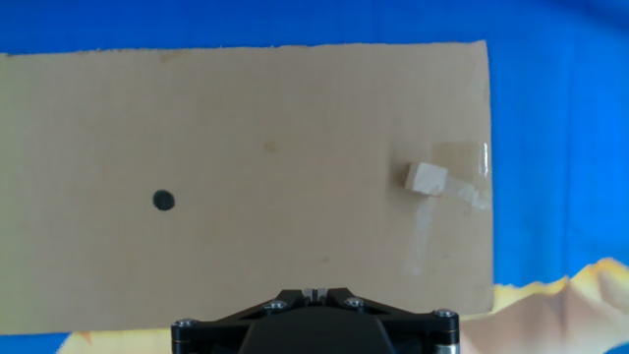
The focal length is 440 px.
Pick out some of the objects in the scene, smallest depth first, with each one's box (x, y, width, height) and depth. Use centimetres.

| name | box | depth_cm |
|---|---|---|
| black round disc | [152, 190, 23, 20] | 45.7 |
| brown cardboard sheet | [0, 42, 492, 291] | 45.8 |
| white wooden block | [405, 162, 43, 35] | 45.8 |
| blue cloth | [0, 0, 629, 286] | 48.4 |

